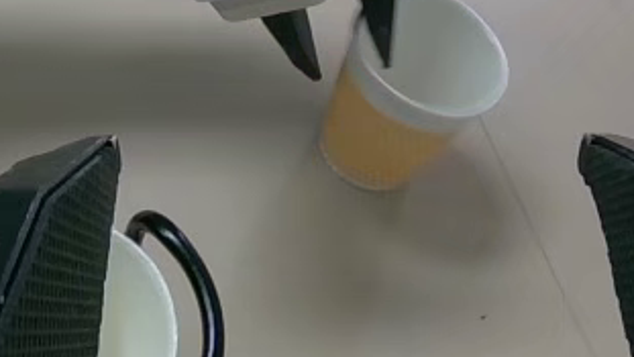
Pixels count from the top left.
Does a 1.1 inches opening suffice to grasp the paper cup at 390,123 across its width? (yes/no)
no
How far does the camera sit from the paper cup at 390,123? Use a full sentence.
The distance between the lens and the paper cup at 390,123 is 14.0 inches.
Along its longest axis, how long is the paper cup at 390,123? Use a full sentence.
In real life, the paper cup at 390,123 is about 3.9 inches long.
